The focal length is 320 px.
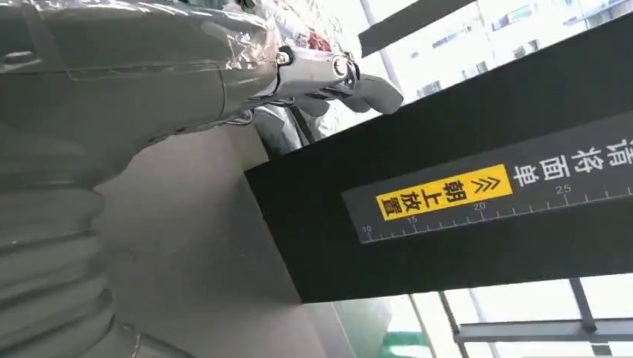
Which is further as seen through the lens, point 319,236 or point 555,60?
point 319,236

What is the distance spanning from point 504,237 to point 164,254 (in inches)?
8.84

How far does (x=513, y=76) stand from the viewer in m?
0.18

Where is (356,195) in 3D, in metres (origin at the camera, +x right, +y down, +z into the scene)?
(0.032, 0.013, 0.252)

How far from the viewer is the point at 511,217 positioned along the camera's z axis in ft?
0.66

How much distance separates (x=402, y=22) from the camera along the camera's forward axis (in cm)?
200.3

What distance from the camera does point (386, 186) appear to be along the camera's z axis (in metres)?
0.24

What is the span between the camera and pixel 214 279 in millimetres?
244

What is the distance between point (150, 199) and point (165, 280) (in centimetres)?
5.5

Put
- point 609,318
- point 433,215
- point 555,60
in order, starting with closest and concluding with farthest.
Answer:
1. point 555,60
2. point 433,215
3. point 609,318

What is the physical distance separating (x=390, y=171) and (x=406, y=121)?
0.123 feet

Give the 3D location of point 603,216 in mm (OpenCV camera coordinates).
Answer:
(162, 21, 178)

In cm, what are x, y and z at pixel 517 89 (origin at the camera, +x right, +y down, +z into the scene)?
(11.5, -5.2, 18.3)

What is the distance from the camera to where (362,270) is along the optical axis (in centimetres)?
26.9

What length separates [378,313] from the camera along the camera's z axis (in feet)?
1.61

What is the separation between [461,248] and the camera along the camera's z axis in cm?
22.3

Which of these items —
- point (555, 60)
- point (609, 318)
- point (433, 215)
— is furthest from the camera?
point (609, 318)

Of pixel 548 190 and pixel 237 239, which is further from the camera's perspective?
pixel 237 239

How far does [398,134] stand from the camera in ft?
0.73

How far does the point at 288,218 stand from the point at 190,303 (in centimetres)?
10.6

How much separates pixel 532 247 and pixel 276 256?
0.21 m

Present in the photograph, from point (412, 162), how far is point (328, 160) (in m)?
0.07
